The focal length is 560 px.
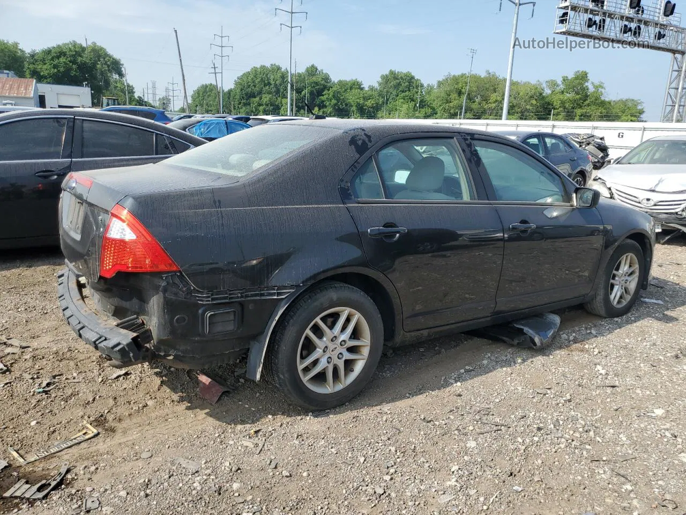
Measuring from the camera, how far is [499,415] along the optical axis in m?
3.34

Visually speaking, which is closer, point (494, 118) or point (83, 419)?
point (83, 419)

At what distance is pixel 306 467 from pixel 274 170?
5.19 feet

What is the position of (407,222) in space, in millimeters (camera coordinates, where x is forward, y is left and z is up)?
(3414, -394, 212)

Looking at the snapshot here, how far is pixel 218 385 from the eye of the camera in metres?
3.38

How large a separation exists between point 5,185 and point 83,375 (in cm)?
291

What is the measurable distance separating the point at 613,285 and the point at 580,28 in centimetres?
3177

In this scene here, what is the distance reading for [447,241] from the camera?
3.59m

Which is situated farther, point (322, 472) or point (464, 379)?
point (464, 379)

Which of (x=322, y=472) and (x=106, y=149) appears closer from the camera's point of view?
(x=322, y=472)

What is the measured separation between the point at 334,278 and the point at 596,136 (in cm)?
2332

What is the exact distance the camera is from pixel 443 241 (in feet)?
11.7

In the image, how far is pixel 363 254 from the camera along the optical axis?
3.20 m

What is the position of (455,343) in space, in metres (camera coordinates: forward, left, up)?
(4.40, -0.89, -0.68)

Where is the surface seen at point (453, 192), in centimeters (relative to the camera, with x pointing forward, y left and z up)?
(383, -76, 45)

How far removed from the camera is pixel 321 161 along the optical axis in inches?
128

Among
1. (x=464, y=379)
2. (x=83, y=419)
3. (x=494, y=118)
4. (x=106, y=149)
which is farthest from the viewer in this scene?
(x=494, y=118)

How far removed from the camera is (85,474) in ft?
8.64

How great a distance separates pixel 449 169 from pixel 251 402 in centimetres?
204

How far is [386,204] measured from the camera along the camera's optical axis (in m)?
3.40

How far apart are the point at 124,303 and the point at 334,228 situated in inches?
46.2

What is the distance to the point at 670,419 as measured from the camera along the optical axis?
11.1 ft

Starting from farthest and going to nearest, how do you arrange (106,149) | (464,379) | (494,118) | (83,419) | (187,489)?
(494,118), (106,149), (464,379), (83,419), (187,489)
